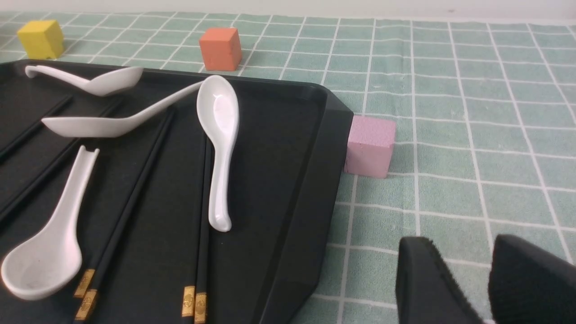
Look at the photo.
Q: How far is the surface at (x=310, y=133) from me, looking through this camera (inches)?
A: Close to 15.0 in.
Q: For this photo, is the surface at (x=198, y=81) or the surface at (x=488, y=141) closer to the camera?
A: Going with the surface at (x=488, y=141).
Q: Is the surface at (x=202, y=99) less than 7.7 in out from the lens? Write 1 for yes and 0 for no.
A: 0
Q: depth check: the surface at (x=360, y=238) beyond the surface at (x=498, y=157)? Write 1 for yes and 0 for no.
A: 0
